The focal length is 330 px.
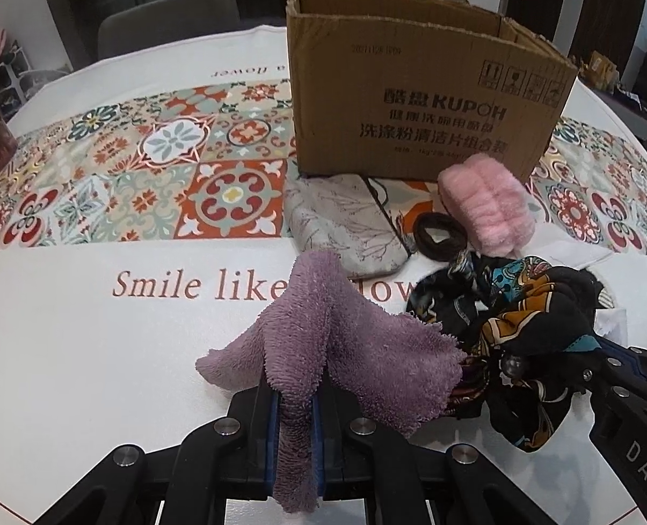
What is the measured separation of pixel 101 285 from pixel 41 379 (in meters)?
0.102

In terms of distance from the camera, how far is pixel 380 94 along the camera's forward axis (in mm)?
221

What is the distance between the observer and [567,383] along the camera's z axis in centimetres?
11.4

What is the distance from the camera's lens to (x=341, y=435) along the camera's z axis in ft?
0.250

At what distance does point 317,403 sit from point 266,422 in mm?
18

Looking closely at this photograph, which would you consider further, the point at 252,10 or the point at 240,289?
the point at 252,10

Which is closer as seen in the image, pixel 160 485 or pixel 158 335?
pixel 160 485

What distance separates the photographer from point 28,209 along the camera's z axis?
0.295 meters

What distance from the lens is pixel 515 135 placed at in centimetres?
24.0

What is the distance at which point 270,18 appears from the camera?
267.5 centimetres

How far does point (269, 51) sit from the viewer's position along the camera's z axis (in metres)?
0.498

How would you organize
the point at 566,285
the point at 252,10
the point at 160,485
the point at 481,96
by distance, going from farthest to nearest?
the point at 252,10 > the point at 481,96 > the point at 566,285 > the point at 160,485

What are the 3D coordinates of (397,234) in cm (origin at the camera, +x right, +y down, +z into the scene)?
(5.9, -2.3, 25.8)

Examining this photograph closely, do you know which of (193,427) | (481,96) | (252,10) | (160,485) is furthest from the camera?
(252,10)

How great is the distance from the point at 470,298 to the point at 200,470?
0.527ft

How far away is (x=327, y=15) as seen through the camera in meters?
0.172

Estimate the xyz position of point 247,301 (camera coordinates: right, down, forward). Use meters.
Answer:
(-0.054, 0.028, 0.232)

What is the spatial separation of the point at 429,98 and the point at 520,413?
218 mm

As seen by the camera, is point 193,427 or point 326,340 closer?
point 326,340

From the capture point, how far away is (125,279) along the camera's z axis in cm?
24.1

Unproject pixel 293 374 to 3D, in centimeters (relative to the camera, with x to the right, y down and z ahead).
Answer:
(-0.9, 3.4, 9.5)

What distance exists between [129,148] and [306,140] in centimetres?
23.7

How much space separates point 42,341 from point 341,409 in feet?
0.908
